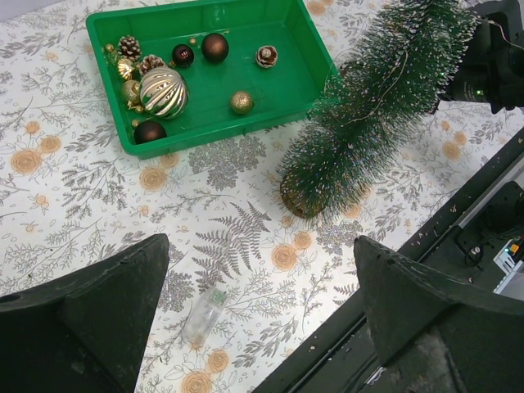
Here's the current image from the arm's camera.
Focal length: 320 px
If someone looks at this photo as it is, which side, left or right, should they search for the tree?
Right

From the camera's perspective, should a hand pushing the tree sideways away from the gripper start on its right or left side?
Left

